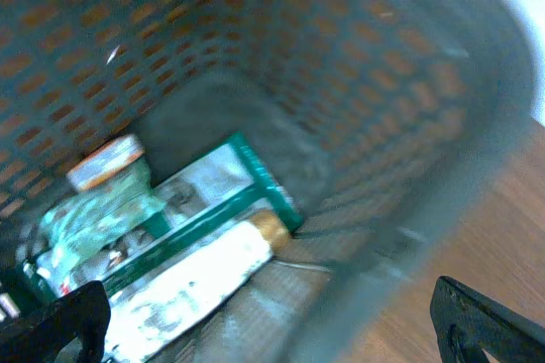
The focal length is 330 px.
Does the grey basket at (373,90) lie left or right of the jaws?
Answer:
right
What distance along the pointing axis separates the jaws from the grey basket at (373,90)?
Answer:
22.6 cm
